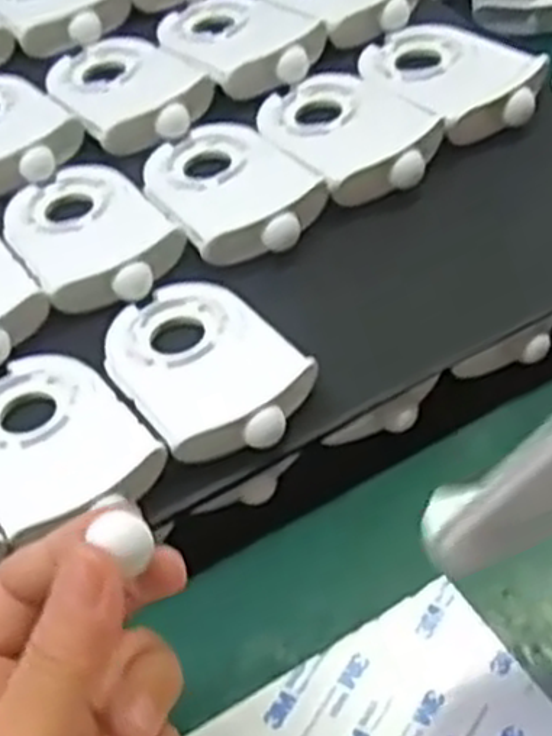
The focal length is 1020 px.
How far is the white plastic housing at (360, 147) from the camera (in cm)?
43.4
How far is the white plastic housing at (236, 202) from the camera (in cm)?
41.9
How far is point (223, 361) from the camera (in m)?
0.363
